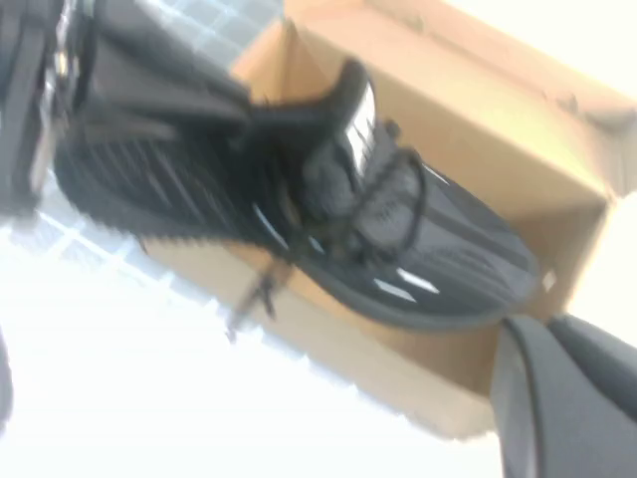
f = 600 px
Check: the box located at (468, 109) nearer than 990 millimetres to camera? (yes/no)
Yes.
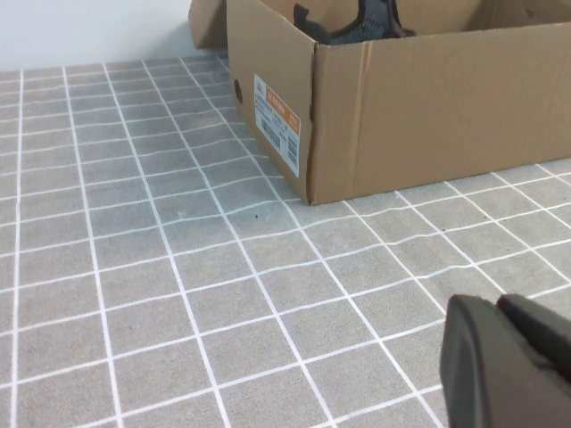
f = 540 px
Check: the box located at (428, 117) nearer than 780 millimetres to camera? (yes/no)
Yes.
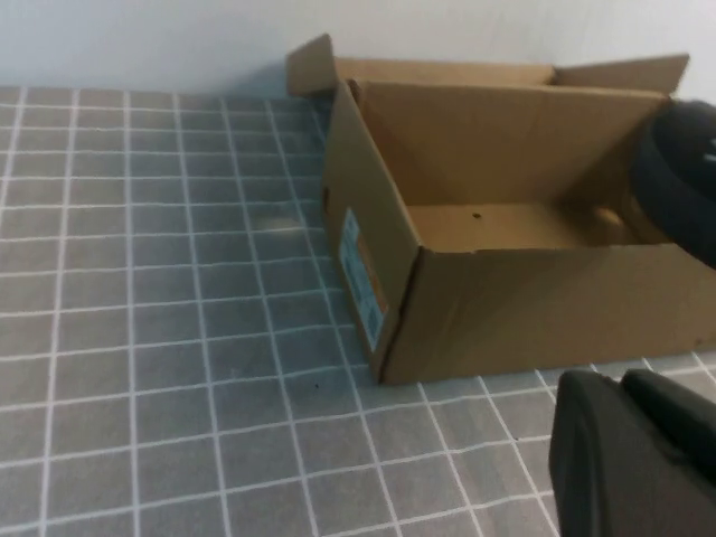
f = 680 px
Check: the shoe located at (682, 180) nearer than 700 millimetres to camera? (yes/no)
Yes.
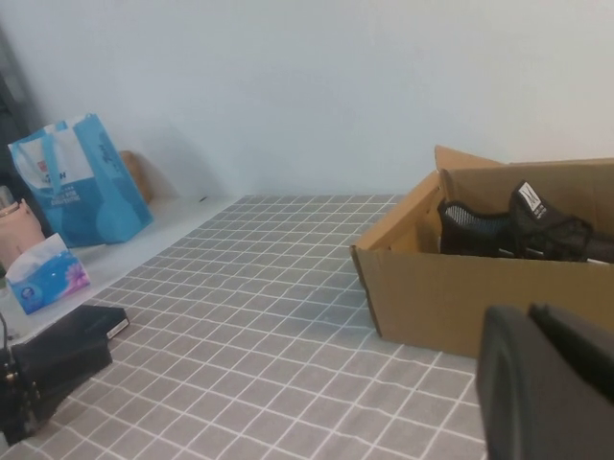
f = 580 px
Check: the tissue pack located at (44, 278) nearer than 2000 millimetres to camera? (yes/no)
Yes.
